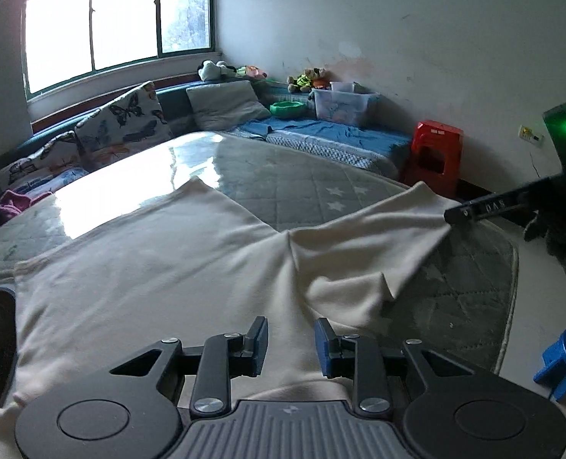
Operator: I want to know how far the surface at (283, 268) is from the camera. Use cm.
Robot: 23.4cm
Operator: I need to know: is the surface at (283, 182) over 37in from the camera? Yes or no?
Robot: no
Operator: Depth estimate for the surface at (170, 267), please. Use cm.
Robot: 24.9cm
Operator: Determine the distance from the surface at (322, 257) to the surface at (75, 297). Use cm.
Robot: 23.9cm
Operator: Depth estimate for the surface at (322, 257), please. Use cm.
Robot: 24.4cm
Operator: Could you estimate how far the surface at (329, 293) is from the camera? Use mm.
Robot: 207mm
